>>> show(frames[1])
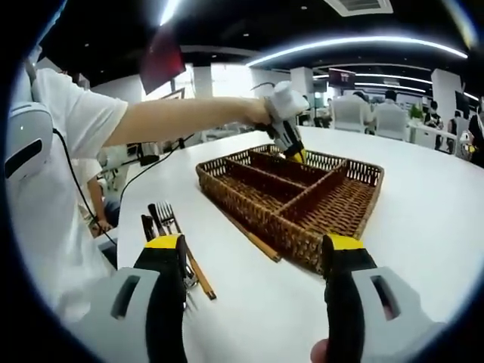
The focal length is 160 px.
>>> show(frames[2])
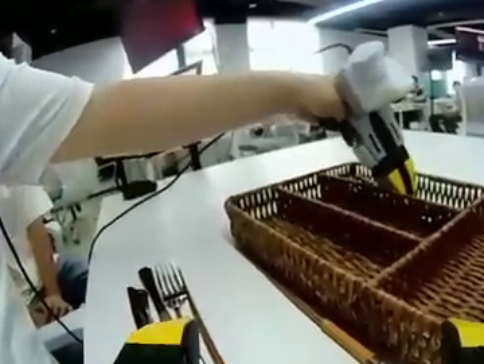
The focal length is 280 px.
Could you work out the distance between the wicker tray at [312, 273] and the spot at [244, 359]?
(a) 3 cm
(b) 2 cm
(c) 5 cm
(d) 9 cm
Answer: (d)
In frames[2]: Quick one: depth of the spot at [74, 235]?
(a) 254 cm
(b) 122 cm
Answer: (a)
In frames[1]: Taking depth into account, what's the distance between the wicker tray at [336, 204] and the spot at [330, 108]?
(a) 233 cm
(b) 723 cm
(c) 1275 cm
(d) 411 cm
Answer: (a)
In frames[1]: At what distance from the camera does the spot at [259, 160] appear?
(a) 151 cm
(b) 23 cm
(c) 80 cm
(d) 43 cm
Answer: (d)
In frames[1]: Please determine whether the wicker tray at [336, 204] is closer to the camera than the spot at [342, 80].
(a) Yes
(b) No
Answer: (a)
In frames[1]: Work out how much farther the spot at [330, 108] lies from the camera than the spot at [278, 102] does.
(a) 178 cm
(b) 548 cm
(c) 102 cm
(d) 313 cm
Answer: (a)
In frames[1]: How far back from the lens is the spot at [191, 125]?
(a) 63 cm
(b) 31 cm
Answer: (b)
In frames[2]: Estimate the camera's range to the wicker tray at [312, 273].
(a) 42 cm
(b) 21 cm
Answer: (b)
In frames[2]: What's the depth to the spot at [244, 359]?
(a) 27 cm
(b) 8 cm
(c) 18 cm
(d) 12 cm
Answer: (c)
